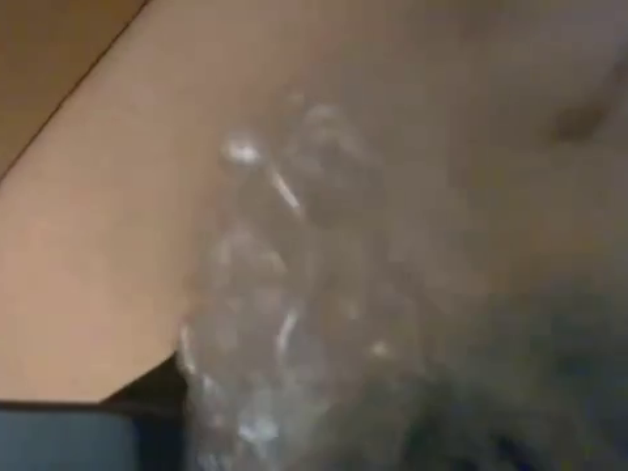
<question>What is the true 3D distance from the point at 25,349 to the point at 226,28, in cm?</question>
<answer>14.8 cm</answer>
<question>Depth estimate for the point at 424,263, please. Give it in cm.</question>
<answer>13.5 cm</answer>
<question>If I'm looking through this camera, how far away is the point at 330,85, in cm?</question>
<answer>14.2 cm</answer>
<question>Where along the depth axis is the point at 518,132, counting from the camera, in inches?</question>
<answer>5.6 in</answer>
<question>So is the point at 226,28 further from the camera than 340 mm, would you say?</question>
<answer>No</answer>
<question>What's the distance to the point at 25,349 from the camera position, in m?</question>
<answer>0.161 m</answer>
